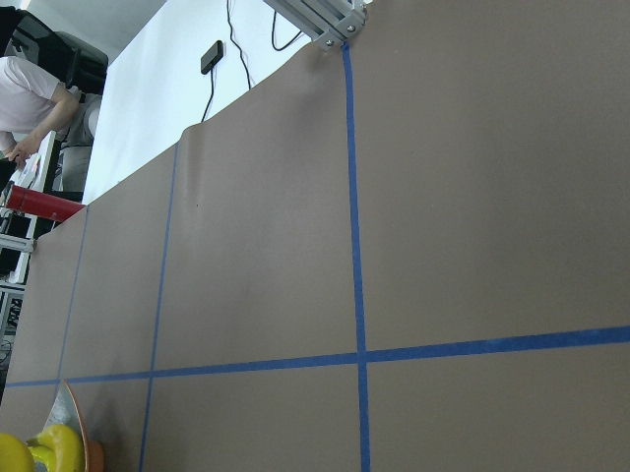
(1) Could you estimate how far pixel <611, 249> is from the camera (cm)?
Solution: around 29.9 centimeters
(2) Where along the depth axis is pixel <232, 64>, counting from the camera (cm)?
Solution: around 96.1 centimeters
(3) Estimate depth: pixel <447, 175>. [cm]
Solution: around 40.2 centimeters
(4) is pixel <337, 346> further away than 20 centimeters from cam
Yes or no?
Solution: yes
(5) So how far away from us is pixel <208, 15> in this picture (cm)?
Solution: around 111.6 centimeters
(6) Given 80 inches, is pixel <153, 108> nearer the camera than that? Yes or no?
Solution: yes
